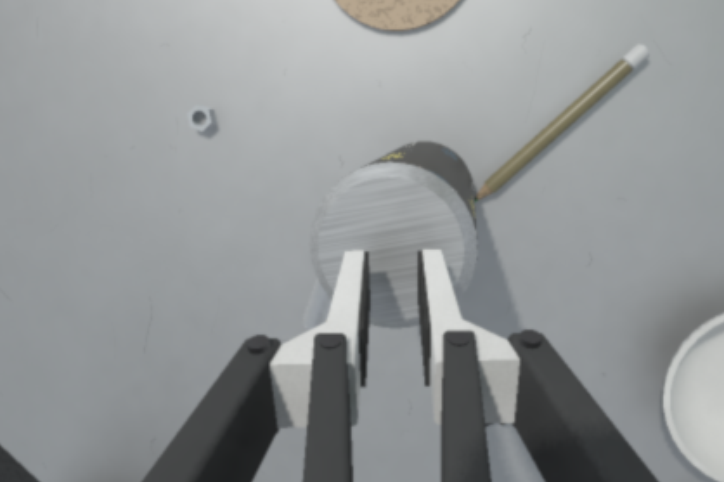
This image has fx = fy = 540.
[request] Lining up with the pen — what's the left/right and up/down move for the gripper?
[reply] 8.8 centimetres right, 0.9 centimetres up
[request] how far should the hand go to the side and up or down to be in front of the spot at (614,390)
[reply] 12.2 centimetres right, 13.5 centimetres down
[request] Is the target, the nut at (194,120), left or right of where the fingers are?
[reply] left
[request] Horizontally speaking, is the spot at (274,99) right of the tool tip? (Y/N)
[reply] N
[request] Along the approach direction, how far must the gripper still advance to reach the spot at (614,390)?
[reply] 9.5 centimetres
[request] distance camera the can
[reply] 16.4 centimetres
